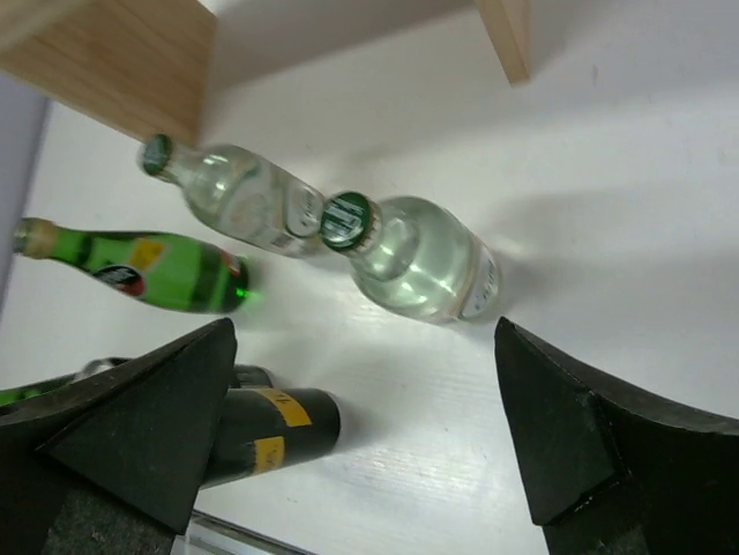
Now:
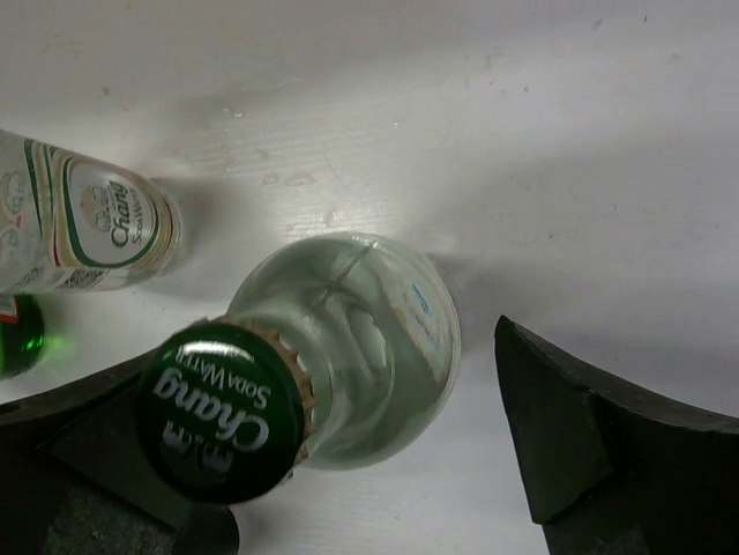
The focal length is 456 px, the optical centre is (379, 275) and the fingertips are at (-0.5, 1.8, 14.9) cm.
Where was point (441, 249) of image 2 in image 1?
[496, 244]
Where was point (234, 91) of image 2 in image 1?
[382, 148]
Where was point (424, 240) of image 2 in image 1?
[485, 238]
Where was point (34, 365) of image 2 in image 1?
[238, 309]
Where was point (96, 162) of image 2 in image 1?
[300, 180]
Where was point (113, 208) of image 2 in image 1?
[305, 203]
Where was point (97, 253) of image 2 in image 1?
[293, 226]
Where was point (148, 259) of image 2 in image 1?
[316, 239]
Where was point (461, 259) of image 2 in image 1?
[509, 252]
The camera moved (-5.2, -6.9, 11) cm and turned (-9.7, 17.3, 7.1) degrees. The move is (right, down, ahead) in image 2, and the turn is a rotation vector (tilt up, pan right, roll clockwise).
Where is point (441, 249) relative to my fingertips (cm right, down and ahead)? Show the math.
In image 1: (496, 244)
Lens distortion: small
Corrected for the turn = (496, 244) rotated by (9.7, -17.3, -7.1) degrees = (348, 161)
Shift in x = 348 − 441 = -93 px
Pixels from centre = 348 − 379 = -31 px
Depth = (focal length × move right − pixels from centre × move ahead) / shift = (456 × (-5.2) − (-31) × 11) / (-93) = (-2371.2 − (-341)) / (-93) = -2030.2 / (-93) = 21.8 cm
Right of the camera = (x − centre x) × depth / focal length = (441 − 379) × 21.8 / 456 = 3.0 cm
Down from the camera = (y − centre y) × depth / focal length = (249 − 275) × 21.8 / 456 = -1.2 cm
Offset = (right, down, depth) − fingertips = (3.0, -1.2, 21.8) − (-0.5, 1.8, 14.9) = (3.5, -3.0, 6.9) cm
Between the fingers? no
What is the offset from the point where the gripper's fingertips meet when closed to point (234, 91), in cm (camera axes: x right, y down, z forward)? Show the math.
In image 1: (382, 148)
Lens distortion: small
Corrected for the turn = (382, 148) rotated by (9.7, -17.3, -7.1) degrees = (212, 60)
Shift in y = 60 − 91 = -31 px
Pixels from centre = 60 − 275 = -215 px
Depth = (focal length × move down − pixels from centre × move ahead) / shift = (456 × (-6.9) − (-215) × 11) / (-31) = (-3146.4 − (-2365)) / (-31) = -781.4 / (-31) = 25.2 cm
Right of the camera = (x − centre x) × depth / focal length = (234 − 379) × 25.2 / 456 = -8.0 cm
Down from the camera = (y − centre y) × depth / focal length = (91 − 275) × 25.2 / 456 = -10.2 cm
Offset = (right, down, depth) − fingertips = (-8.0, -10.2, 25.2) − (-0.5, 1.8, 14.9) = (-7.5, -12.0, 10.3) cm
Between the fingers? no
